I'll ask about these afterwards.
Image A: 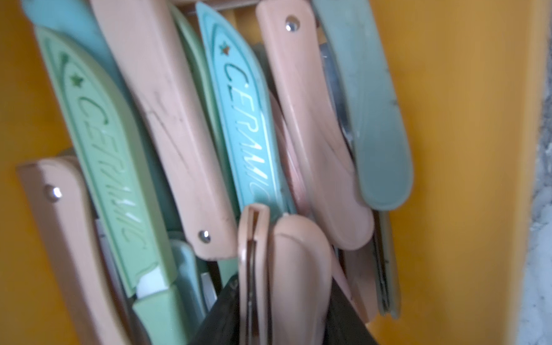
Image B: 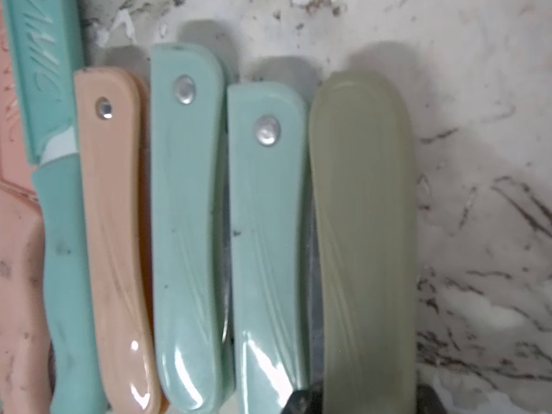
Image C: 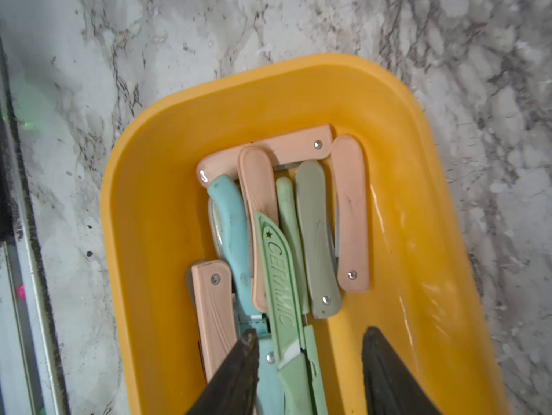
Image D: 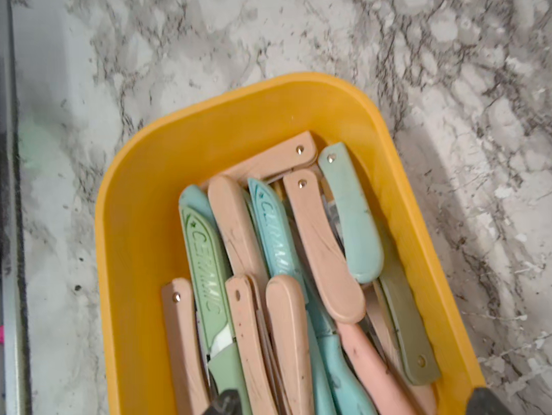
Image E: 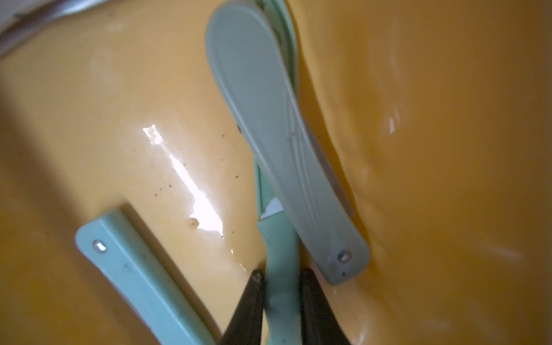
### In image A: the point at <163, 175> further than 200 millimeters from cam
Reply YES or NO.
NO

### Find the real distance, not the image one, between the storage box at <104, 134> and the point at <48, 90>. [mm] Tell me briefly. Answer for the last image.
Around 24 millimeters.

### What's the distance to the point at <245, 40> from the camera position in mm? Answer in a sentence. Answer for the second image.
The point at <245, 40> sits about 103 millimeters away.

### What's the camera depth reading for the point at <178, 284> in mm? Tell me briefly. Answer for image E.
99 millimeters, roughly.

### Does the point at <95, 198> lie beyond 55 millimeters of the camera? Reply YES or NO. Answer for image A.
YES

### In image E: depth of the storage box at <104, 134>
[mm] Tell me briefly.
Looks like 80 millimeters.

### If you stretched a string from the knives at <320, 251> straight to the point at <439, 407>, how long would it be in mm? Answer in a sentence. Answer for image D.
That's roughly 109 millimeters.

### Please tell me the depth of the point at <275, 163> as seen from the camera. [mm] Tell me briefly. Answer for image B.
Looks like 94 millimeters.

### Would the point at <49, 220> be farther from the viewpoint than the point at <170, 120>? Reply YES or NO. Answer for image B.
YES

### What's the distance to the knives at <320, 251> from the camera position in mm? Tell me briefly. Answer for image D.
204 millimeters or so.

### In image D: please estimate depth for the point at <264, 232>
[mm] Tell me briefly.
Maybe 214 millimeters.

